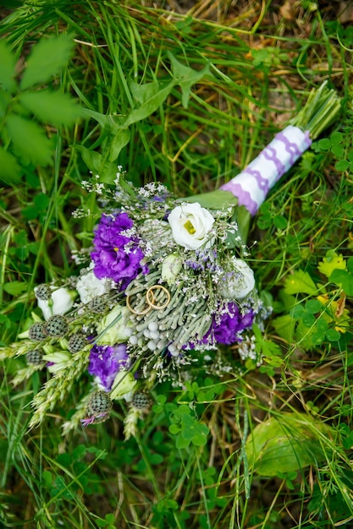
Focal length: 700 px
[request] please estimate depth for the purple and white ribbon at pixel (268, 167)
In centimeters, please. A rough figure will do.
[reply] approx. 64 centimeters
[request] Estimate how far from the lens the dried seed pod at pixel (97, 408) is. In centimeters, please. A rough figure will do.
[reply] approx. 56 centimeters
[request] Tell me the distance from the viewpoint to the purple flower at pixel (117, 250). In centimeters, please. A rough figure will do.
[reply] approx. 57 centimeters
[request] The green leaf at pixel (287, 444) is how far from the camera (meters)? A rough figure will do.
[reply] approx. 0.65 meters
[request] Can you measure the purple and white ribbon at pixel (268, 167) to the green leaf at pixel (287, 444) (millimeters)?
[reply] approx. 256 millimeters
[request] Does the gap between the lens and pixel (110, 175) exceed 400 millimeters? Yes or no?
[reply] yes
